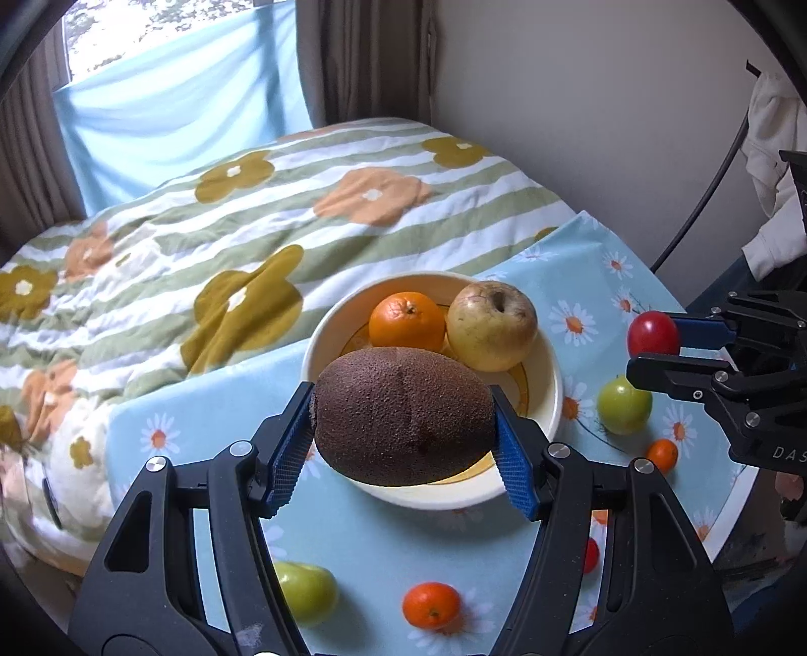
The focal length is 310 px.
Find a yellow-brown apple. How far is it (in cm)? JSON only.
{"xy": [492, 322], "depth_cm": 20.6}
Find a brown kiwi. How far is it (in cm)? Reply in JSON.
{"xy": [396, 415], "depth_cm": 8.4}
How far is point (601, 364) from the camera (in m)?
0.262
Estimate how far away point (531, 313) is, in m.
0.218
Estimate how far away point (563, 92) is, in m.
0.669
